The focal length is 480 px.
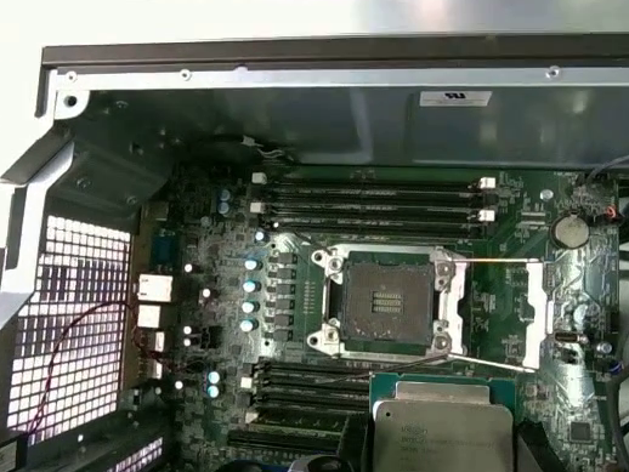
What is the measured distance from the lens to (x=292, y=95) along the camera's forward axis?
0.193 meters

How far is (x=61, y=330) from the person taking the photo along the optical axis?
0.775 feet

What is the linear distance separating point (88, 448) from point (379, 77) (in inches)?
9.20

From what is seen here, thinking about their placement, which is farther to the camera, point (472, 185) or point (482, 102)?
point (472, 185)

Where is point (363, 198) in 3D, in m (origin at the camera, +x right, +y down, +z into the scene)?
(0.031, -0.023, 0.302)

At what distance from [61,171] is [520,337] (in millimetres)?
253

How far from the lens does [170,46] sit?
0.188 m

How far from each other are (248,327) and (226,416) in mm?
60

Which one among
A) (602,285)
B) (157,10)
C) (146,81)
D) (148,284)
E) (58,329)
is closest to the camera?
(146,81)

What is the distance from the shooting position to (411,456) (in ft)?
0.460

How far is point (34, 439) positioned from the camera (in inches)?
8.58

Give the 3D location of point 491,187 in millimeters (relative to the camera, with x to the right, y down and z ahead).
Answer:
(102, -28, 275)

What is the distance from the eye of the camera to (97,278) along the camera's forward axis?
0.868ft

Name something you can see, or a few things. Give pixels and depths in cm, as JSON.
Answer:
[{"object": "cpu", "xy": [441, 461], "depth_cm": 13.8}]

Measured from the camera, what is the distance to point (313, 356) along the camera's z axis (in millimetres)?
300

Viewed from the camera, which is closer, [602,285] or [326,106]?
[326,106]

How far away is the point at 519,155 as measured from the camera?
263 millimetres

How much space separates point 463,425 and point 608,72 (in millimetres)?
123
